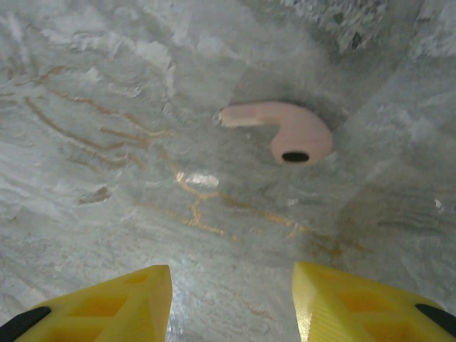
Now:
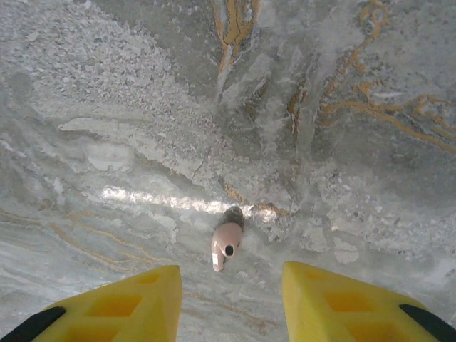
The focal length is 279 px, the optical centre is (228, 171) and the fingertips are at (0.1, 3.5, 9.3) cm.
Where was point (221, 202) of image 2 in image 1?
out of view
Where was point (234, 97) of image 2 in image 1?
out of view
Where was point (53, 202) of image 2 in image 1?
[18, 61]
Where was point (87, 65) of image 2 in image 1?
out of view
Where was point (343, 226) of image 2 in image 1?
out of view
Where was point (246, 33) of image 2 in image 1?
out of view
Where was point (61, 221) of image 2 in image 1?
[34, 91]
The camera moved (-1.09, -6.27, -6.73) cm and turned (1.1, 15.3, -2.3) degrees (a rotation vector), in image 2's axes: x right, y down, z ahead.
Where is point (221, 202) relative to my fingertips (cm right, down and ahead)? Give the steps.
Match in image 1: out of view, so can't triangulate
Depth by eye ≈ 13.6 cm
Right of the camera = (x − centre x) × depth / focal length = (221 − 228) × 13.6 / 279 = -0.3 cm
Down from the camera = (y − centre y) × depth / focal length = (202 − 171) × 13.6 / 279 = 1.5 cm
From the fingertips = (right, down, depth) − fingertips = (-0.3, 1.5, 13.6) − (0.1, 3.5, 9.3) = (-0.4, -2.0, 4.3) cm
Would closing now pinch that exact spot? no
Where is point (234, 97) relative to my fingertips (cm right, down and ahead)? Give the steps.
Match in image 1: out of view, so can't triangulate
Depth by eye ≈ 11.5 cm
Right of the camera = (x − centre x) × depth / focal length = (234 − 228) × 11.5 / 279 = 0.2 cm
Down from the camera = (y − centre y) × depth / focal length = (97 − 171) × 11.5 / 279 = -3.1 cm
From the fingertips = (right, down, depth) − fingertips = (0.2, -3.1, 11.5) − (0.1, 3.5, 9.3) = (0.1, -6.6, 2.2) cm
Would closing now pinch that exact spot? no
